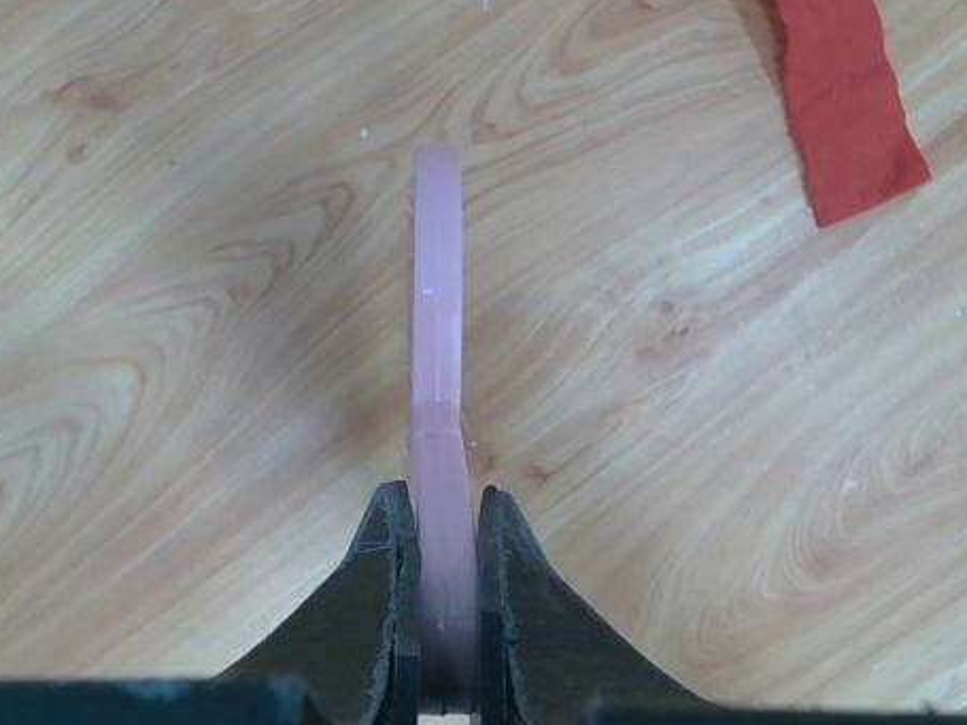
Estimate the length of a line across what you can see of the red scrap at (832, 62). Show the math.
True size ≈ 3.8 cm
Edge pixels: (783, 78), (882, 46)
Apparent size = √((882 - 783)² + (78 - 46)²) = 104 px
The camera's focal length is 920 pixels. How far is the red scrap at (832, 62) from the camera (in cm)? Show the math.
Depth = focal length × true size / apparent size = 920 × 3.8 / 104 = 33.6 cm
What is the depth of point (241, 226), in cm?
33.1
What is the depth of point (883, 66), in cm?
33.3
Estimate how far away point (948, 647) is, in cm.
36.1
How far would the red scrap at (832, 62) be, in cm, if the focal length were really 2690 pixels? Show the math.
Depth = focal length × true size / apparent size = 2690 × 3.8 / 104 = 98.3 cm
